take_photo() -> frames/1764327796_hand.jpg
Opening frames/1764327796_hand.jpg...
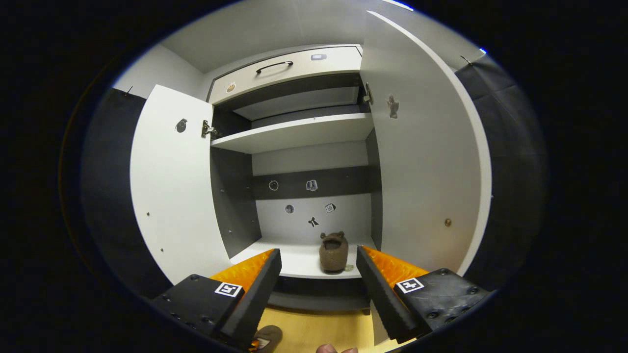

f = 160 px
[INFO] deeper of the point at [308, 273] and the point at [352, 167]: point at [352, 167]
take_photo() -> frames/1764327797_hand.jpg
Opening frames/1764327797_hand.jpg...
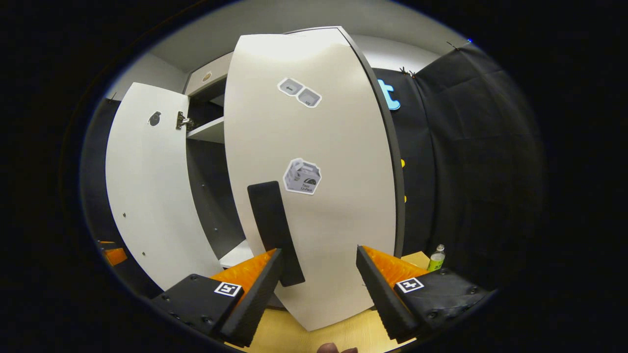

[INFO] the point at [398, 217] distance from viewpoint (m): 0.268
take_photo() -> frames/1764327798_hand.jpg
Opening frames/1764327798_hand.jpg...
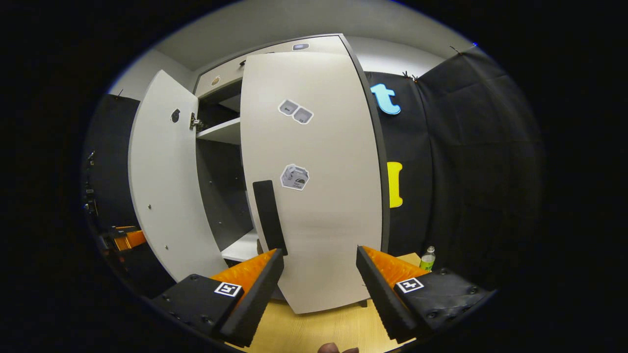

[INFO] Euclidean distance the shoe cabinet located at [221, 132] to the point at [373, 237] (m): 0.536
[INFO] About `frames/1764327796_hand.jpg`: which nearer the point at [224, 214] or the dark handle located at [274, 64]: dark handle located at [274, 64]
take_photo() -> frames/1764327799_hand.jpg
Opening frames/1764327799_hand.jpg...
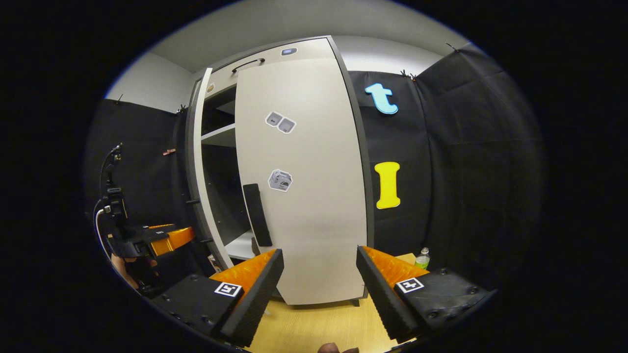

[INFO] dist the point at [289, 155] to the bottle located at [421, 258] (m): 0.660
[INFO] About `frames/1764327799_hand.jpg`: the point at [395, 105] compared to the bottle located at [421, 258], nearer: bottle located at [421, 258]
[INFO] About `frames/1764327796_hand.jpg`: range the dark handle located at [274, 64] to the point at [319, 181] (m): 0.514
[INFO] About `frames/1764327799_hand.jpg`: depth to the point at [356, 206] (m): 0.324
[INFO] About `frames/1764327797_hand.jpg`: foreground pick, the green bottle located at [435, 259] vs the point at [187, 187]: point at [187, 187]
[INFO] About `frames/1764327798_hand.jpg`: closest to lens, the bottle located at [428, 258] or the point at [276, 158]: point at [276, 158]
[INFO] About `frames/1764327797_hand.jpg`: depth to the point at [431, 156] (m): 0.813
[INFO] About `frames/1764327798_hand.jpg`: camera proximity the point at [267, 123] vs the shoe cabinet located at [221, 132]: point at [267, 123]
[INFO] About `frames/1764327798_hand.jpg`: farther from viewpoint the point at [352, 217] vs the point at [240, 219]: point at [240, 219]
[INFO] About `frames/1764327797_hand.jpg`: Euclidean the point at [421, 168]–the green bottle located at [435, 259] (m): 0.639
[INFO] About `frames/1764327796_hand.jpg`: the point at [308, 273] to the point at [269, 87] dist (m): 0.600
